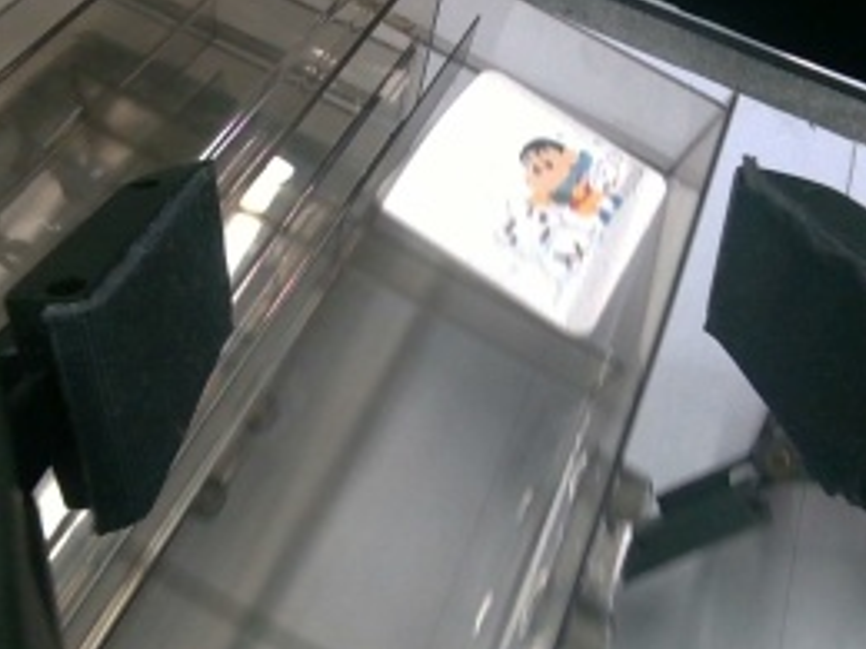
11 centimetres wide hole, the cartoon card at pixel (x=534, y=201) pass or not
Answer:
Yes
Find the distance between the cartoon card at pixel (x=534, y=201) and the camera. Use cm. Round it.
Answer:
Around 18 centimetres
